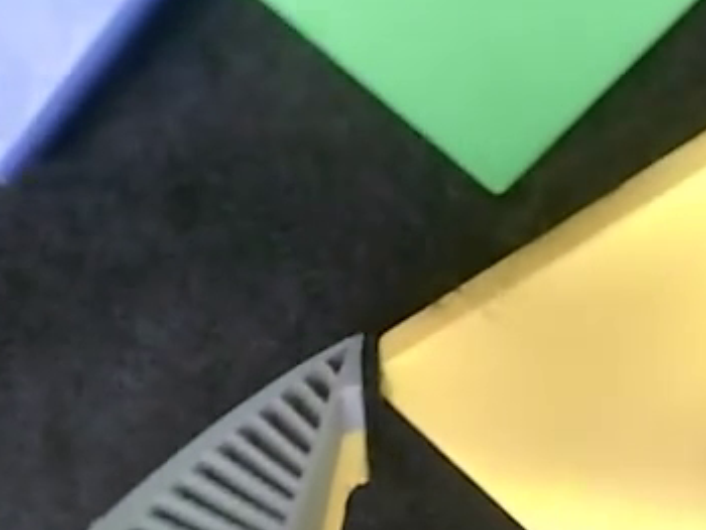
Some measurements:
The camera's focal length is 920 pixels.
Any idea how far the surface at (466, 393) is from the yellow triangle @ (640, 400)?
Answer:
2.2 centimetres
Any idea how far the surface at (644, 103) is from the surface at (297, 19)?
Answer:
4.0 centimetres
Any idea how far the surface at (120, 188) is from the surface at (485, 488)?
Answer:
6.1 centimetres
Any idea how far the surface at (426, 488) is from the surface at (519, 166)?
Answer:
6.0 centimetres
